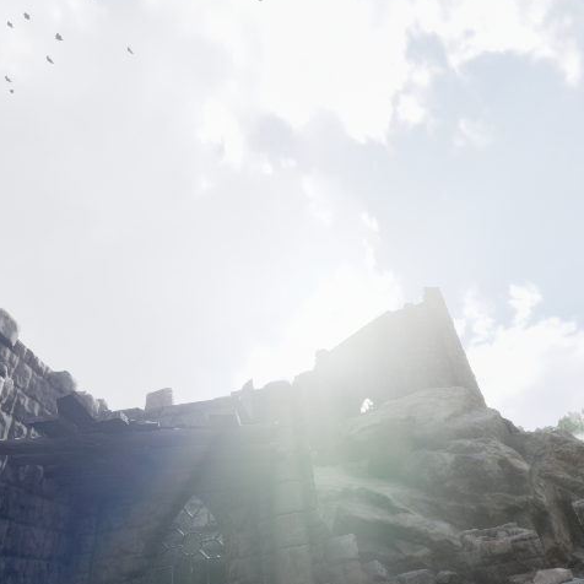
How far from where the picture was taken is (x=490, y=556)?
7.88m

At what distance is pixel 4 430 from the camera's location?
6800 millimetres

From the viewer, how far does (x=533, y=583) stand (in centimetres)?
693

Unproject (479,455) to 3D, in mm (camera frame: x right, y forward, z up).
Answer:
(6793, 13396, -5894)

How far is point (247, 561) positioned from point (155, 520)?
2206 millimetres

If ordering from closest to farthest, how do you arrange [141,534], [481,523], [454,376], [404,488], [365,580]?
1. [365,580]
2. [141,534]
3. [481,523]
4. [404,488]
5. [454,376]

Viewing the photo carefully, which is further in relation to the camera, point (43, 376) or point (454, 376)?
point (454, 376)

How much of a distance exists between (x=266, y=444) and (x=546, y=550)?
1118cm

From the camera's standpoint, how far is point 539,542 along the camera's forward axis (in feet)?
26.3

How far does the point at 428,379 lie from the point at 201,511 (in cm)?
1775

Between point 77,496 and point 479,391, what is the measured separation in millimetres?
23364

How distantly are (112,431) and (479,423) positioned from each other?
1542cm

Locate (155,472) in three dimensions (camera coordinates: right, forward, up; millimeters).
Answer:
(-2588, 7869, -3524)

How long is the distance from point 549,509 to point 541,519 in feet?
1.37

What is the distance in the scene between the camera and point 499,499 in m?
12.1

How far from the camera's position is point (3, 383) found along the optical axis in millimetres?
5992

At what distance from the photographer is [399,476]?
15089 millimetres

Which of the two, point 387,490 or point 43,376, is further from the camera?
point 387,490

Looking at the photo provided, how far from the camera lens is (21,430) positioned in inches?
284

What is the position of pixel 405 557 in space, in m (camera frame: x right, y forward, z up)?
(3.19, 10.44, -7.33)

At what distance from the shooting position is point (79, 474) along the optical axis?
23.7 feet

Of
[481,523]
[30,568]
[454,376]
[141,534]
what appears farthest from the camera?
[454,376]

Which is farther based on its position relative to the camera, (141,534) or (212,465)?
(141,534)
